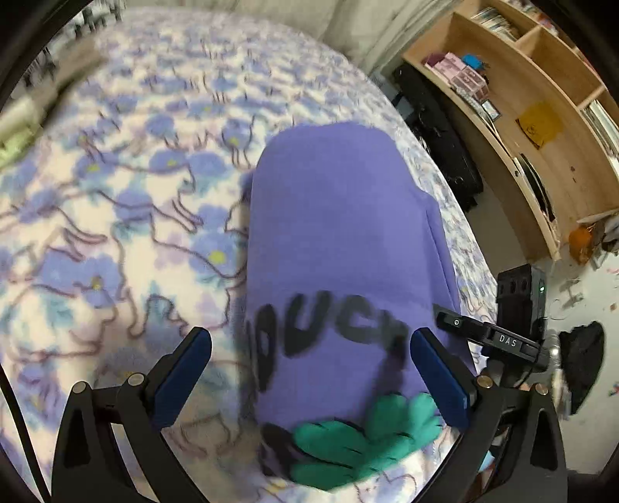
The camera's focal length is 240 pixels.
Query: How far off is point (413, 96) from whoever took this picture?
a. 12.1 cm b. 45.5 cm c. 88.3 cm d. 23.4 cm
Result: c
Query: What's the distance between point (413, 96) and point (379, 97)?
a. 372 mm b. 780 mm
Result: a
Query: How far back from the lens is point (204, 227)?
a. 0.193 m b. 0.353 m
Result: a
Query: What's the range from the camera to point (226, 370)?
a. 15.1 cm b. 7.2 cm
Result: a
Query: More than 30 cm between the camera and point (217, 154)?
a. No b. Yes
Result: a
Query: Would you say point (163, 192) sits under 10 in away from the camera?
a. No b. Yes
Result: b
